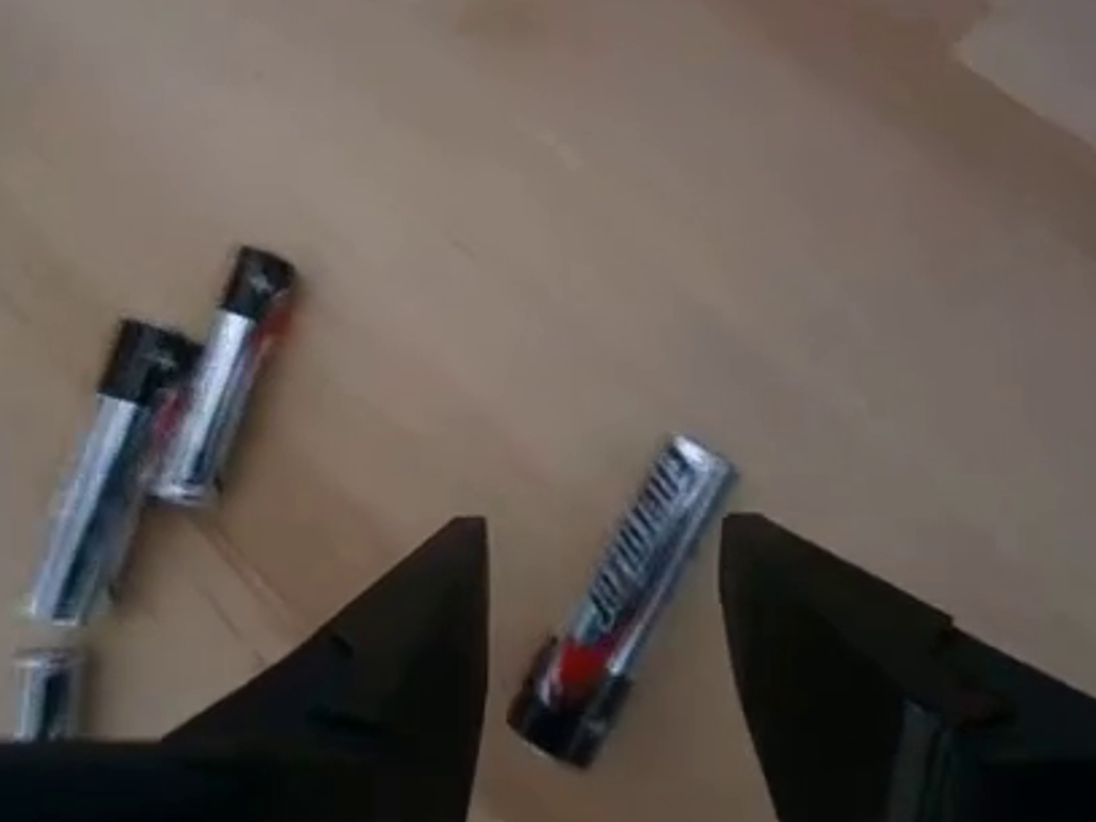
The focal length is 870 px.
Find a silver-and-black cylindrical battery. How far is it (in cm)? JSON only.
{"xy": [620, 605], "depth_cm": 12.6}
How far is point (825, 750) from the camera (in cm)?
7.6
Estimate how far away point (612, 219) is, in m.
0.144
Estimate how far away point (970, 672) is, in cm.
6.6
